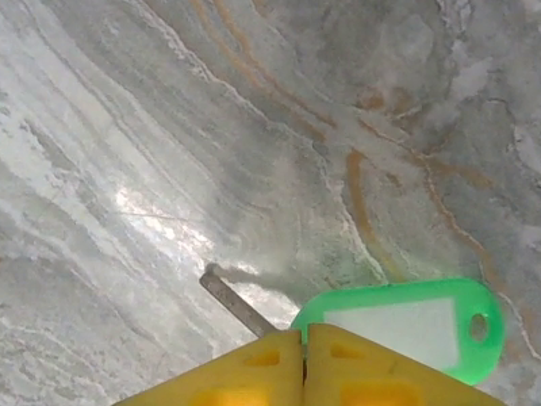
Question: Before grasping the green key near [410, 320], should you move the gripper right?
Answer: yes

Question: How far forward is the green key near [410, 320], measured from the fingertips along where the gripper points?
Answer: 17 millimetres

